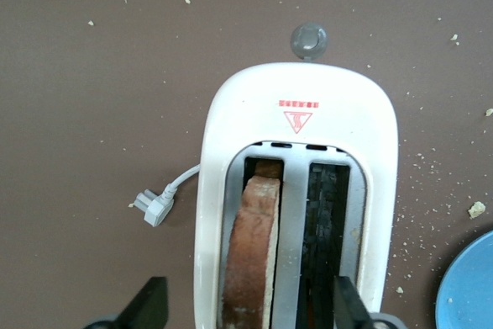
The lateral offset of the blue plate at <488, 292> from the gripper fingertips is 248 mm to the right.
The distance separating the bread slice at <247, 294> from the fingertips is 30 mm.
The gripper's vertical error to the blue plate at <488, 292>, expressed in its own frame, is 95 mm down.
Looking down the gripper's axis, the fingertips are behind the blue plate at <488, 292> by 183 mm.
